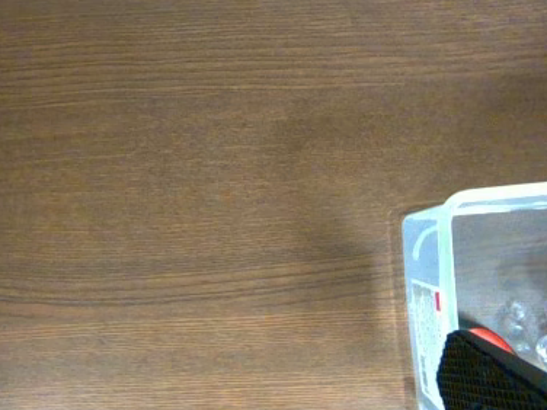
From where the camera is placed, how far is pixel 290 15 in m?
0.39

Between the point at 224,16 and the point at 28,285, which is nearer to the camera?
the point at 28,285

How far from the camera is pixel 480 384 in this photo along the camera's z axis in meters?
0.09

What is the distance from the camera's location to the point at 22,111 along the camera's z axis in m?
0.36

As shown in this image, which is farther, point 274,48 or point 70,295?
point 274,48

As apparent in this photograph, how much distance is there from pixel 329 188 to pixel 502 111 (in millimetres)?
153

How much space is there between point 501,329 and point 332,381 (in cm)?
13.7

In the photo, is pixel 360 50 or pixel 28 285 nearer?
pixel 28 285

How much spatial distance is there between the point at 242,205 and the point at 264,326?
0.10 meters

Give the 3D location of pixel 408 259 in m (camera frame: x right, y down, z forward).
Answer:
(0.102, 0.042, 0.378)

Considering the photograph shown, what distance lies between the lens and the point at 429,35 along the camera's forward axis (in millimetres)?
397

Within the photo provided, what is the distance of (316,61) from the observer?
1.271 ft

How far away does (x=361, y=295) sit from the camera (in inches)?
14.91

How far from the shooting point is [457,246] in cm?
38.6

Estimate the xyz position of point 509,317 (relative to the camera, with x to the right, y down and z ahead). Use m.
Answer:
(0.181, 0.087, 0.388)

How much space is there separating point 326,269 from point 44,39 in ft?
0.97

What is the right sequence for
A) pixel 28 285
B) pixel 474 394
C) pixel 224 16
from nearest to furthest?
1. pixel 474 394
2. pixel 28 285
3. pixel 224 16

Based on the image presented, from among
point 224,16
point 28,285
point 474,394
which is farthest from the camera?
point 224,16

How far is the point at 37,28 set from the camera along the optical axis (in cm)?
36.9

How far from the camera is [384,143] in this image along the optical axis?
388 mm

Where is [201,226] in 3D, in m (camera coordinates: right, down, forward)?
(-0.058, 0.017, 0.371)

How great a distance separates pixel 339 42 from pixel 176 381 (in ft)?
0.98

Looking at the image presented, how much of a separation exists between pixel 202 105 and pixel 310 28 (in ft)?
0.36
